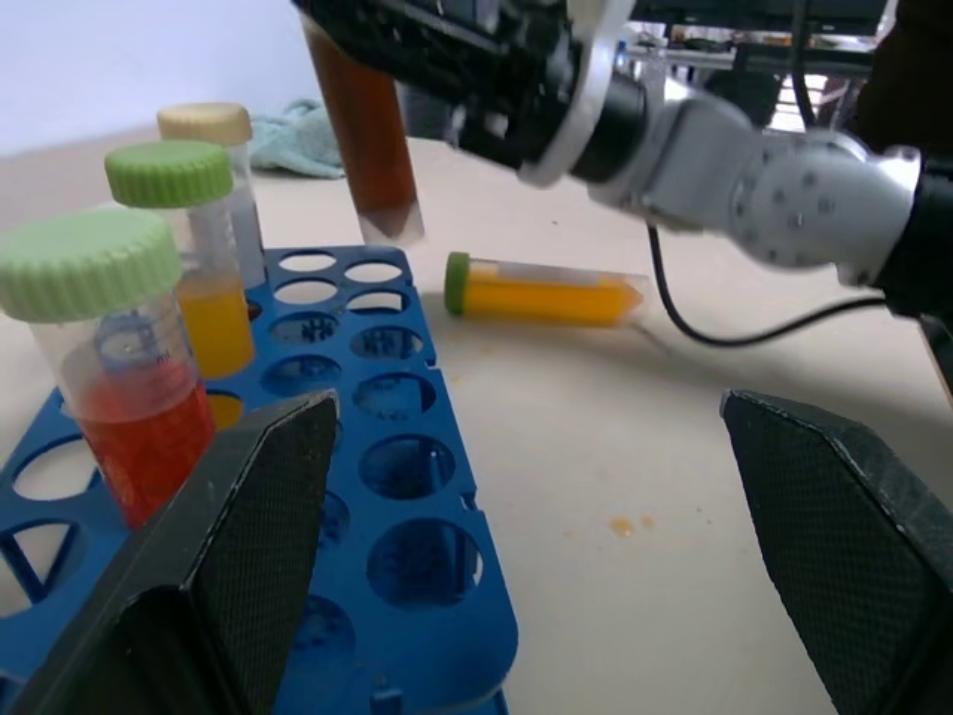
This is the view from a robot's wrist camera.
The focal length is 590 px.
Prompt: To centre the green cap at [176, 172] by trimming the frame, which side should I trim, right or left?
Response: Right.

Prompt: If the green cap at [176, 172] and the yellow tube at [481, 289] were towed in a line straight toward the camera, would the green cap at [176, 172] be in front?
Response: Yes.

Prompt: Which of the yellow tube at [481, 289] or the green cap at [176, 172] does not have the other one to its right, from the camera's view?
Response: The yellow tube.

